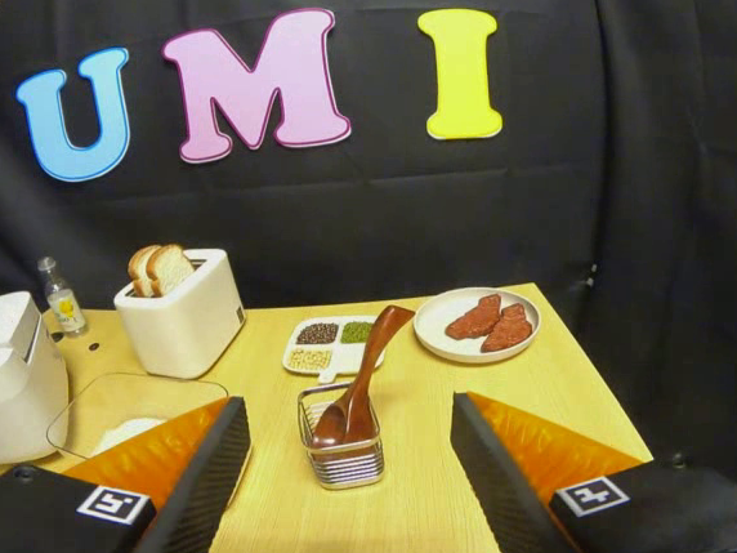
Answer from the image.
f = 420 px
Tell me the distance between the camera and the cream toaster at column 182, row 312. Tell me briefly.
Approximately 23.1 in.
camera to the wooden spoon at column 367, row 364 distance pls
Tell me briefly.
I'd say 16.8 in.
Along the viewing direction, how far away is the small bottle at column 62, row 297? Tell me briefly.
Close to 28.1 in.
How far apart, point to point, are the spot at pixel column 294, row 14 and the small bottle at column 62, row 297? Tell me briefly.
Around 32.9 in, point to point.
Depth reading at the spot at pixel column 603, row 40? Tell me briefly.
Somewhere near 27.6 in.
